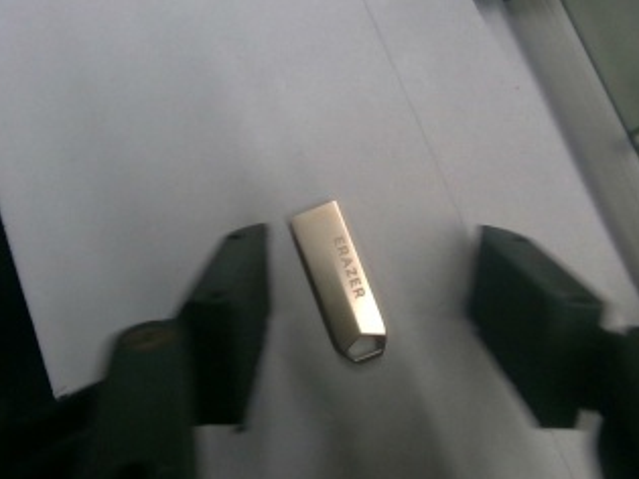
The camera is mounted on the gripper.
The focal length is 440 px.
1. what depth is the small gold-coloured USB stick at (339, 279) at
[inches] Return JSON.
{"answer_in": 4.1}
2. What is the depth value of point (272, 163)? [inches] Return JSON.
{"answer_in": 4.4}
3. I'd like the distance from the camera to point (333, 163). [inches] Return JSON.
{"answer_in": 4.4}
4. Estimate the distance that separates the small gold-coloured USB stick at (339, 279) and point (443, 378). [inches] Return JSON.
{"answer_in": 1.4}
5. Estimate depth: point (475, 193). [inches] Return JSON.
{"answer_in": 4.3}
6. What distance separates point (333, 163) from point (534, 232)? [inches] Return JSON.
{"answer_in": 2.1}
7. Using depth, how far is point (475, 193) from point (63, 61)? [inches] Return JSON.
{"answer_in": 4.4}
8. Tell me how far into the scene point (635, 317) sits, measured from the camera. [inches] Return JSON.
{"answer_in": 4.1}
